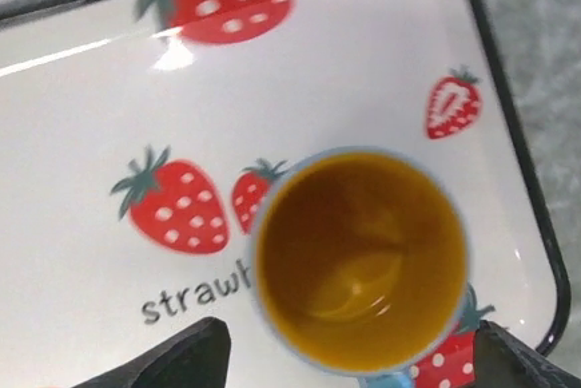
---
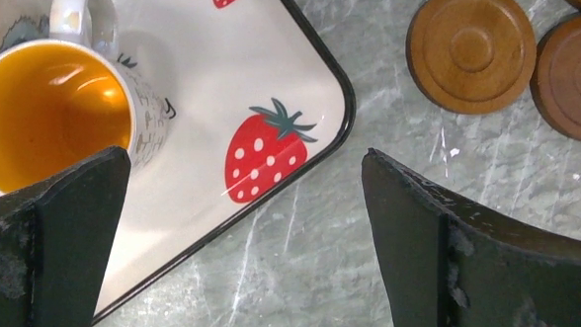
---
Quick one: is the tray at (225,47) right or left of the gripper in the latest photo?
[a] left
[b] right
a
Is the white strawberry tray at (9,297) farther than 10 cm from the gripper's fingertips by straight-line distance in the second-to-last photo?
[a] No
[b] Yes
b
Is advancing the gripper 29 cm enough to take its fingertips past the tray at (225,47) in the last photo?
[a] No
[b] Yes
b
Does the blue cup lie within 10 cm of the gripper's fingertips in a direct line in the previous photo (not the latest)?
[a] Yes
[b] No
b
